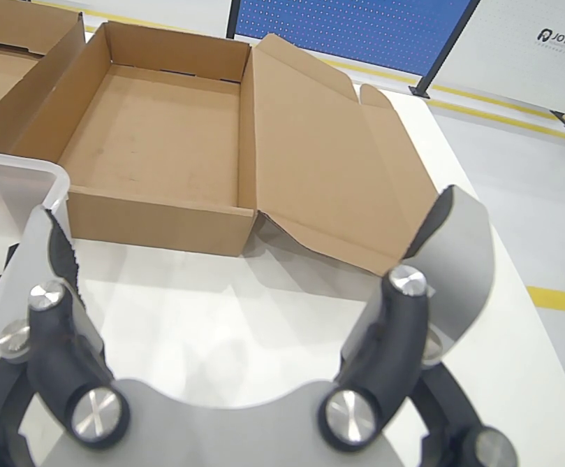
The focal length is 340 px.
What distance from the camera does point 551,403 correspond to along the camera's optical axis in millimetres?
333

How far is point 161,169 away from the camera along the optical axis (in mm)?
357

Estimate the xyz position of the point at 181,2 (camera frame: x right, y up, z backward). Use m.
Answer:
(-0.653, 1.546, -1.983)

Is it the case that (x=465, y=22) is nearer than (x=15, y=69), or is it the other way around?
(x=15, y=69)

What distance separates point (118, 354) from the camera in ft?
0.808

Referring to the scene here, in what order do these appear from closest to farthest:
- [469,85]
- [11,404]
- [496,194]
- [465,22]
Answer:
[11,404] < [496,194] < [465,22] < [469,85]

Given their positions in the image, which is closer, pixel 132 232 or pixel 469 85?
pixel 132 232

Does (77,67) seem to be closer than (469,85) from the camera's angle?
Yes

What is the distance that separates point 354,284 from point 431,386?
0.259 meters

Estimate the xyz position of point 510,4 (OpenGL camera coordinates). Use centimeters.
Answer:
(143.8, 141.8, -205.7)

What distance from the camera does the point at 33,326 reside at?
0.068 meters

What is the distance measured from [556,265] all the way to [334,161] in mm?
1810

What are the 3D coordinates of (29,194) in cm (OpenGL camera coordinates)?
(-18.8, 2.7, -22.1)

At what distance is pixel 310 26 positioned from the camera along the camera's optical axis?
84.96 inches

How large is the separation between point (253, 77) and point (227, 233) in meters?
0.225

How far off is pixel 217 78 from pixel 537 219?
6.603ft

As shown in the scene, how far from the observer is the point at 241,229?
28.4cm

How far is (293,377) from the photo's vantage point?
0.914 ft

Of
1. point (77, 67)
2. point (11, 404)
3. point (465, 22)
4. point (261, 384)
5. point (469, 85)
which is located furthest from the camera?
point (469, 85)

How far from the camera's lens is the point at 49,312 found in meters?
0.070

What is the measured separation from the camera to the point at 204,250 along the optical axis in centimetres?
30.9

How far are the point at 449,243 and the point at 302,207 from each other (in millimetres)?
221

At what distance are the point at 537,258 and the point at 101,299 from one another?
1.961 metres
